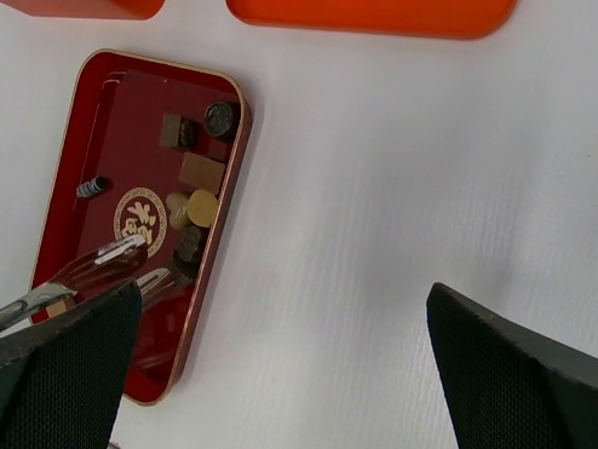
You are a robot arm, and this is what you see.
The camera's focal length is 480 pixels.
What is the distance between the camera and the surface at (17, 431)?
It's about 8.1cm away.

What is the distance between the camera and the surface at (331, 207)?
It's about 29.1cm away.

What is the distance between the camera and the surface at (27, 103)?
It's about 43.2cm away.

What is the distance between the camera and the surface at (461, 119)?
It's about 25.8cm away.

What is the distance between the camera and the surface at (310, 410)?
It's about 29.3cm away.

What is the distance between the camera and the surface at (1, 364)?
It's about 8.0cm away.

